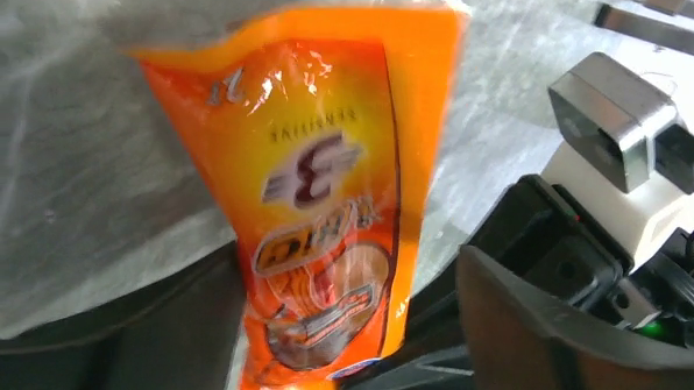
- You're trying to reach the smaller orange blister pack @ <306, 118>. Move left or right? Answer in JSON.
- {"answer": "left"}
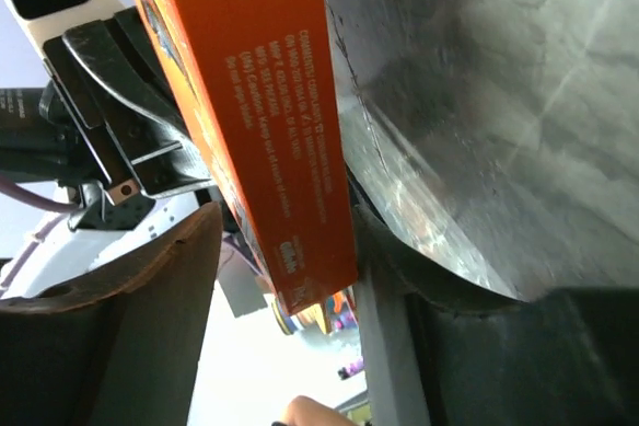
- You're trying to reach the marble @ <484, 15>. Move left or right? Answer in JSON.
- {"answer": "right"}
